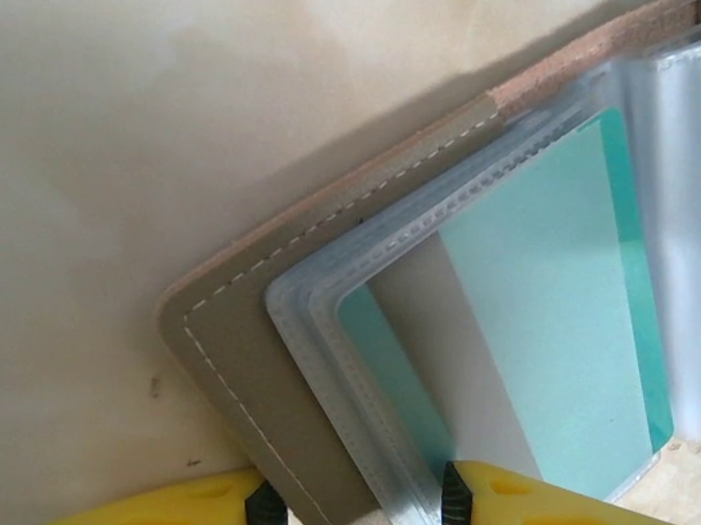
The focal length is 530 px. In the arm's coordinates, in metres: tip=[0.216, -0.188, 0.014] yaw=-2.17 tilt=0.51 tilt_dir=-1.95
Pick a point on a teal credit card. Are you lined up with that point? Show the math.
Teal credit card: pixel (552, 314)
Spot straight below the gripper: (358, 484)
Gap right in the image ≈ 0.034 m
Gap up in the image ≈ 0.029 m
Image right, in the arm's axes = (cos(yaw), sin(yaw)) = (cos(-2.17), sin(-2.17)) = (-0.564, -0.826)
Image up, in the arm's axes = (-sin(yaw), cos(yaw)) = (0.826, -0.564)
Move = gap right × image right + gap up × image up = 0.034 × (-0.564, -0.826) + 0.029 × (0.826, -0.564) = (0.005, -0.044) m
New position = tip + move = (0.216, -0.188) + (0.005, -0.044) = (0.221, -0.232) m
Length of the move = √(0.005² + (-0.044)²) = 0.044 m
Lined up (within 0.02 m)? 0.044 ≥ 0.02, so no
